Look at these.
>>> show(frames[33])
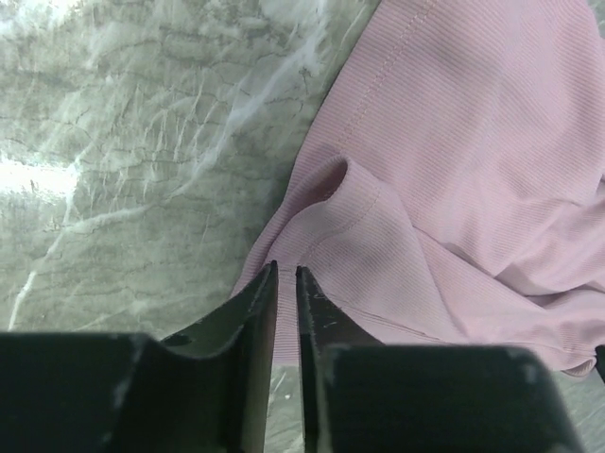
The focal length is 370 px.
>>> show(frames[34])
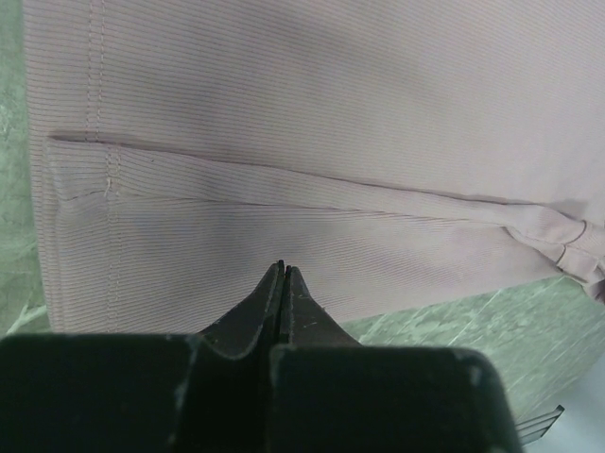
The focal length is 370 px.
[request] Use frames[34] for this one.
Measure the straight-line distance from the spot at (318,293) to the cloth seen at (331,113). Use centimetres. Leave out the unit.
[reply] 9.5
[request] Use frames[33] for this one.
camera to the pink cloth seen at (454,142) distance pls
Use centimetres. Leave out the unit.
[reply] 16.1
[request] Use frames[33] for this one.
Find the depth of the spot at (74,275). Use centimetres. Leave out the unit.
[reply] 14.6
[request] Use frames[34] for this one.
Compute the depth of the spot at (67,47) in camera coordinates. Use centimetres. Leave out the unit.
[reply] 10.3
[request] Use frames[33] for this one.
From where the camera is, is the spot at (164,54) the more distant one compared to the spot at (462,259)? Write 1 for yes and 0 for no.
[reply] 0
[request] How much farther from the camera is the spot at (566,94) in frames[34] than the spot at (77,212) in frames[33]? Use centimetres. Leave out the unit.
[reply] 8.0
